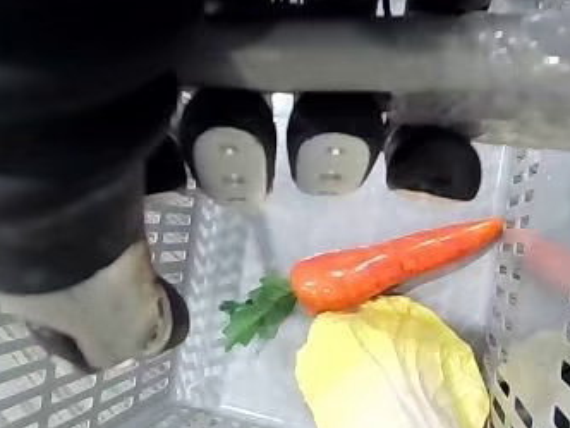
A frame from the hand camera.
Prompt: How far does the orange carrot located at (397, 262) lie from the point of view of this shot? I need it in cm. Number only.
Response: 33.0

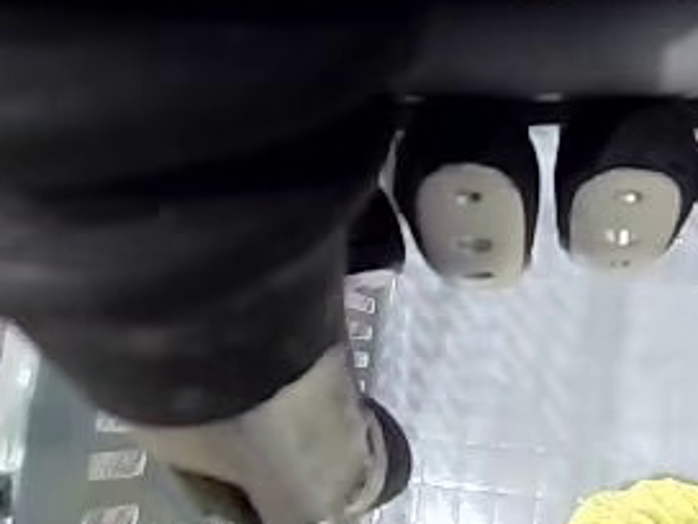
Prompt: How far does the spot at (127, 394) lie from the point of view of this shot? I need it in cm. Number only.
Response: 7.7

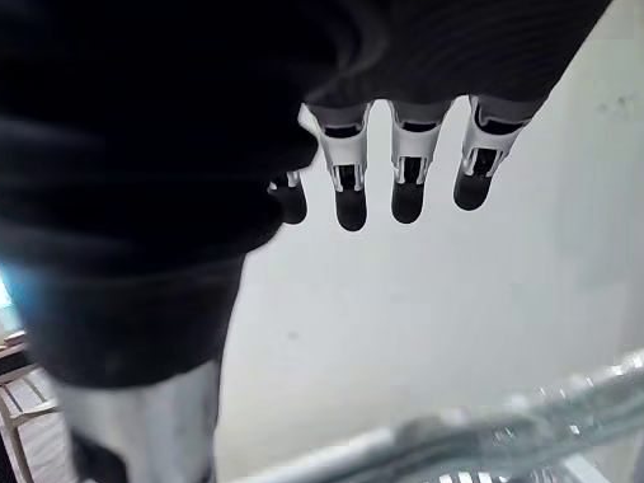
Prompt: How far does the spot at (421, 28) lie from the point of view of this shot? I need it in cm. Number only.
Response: 6.6

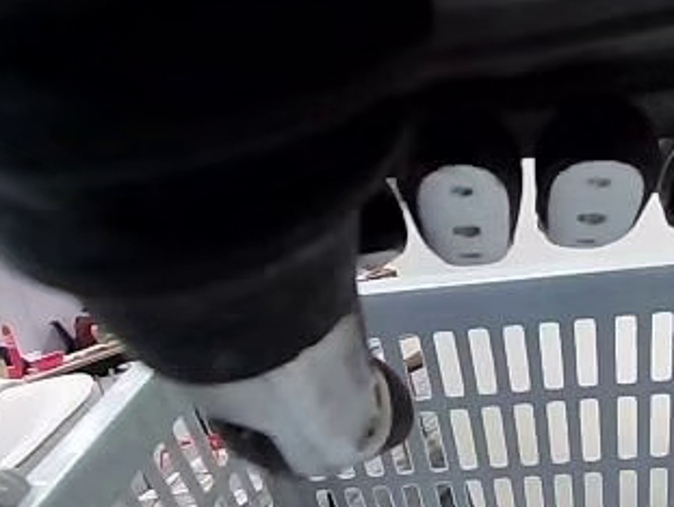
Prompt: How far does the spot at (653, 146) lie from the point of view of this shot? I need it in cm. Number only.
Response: 7.9

